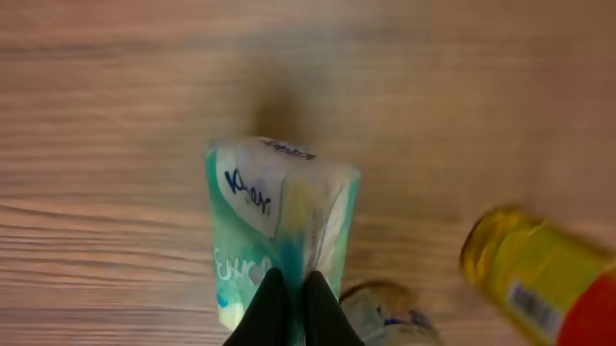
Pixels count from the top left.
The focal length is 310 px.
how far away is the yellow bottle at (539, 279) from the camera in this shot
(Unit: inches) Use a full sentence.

From the lens, the yellow bottle at (539, 279) is about 6.5 inches away.

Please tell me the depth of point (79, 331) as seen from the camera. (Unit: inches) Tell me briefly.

The depth at point (79, 331) is 8.1 inches.

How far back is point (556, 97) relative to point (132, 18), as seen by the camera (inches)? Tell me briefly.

The extra depth of point (556, 97) over point (132, 18) is 1.3 inches.

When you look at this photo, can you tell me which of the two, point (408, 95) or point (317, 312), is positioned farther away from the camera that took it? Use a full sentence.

Of point (408, 95) and point (317, 312), the one farther from the camera is point (408, 95).

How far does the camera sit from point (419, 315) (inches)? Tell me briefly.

Looking through the camera, point (419, 315) is about 7.4 inches away.

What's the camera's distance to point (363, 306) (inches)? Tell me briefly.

The camera is separated from point (363, 306) by 7.8 inches.

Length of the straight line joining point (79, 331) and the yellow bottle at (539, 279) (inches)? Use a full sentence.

Measured point to point, point (79, 331) and the yellow bottle at (539, 279) are 11.2 inches apart.

